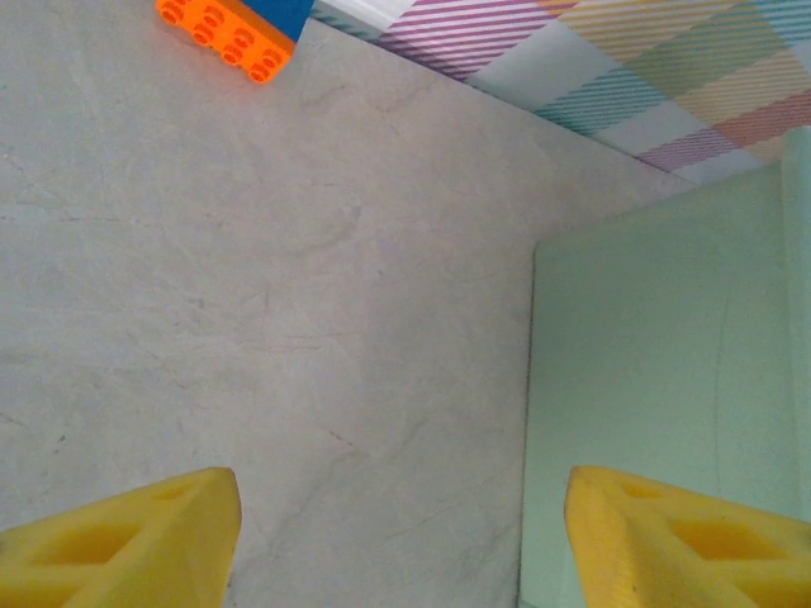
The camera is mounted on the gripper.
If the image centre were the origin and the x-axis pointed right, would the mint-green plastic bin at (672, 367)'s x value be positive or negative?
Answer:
positive
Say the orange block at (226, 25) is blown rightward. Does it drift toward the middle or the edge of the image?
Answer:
the middle
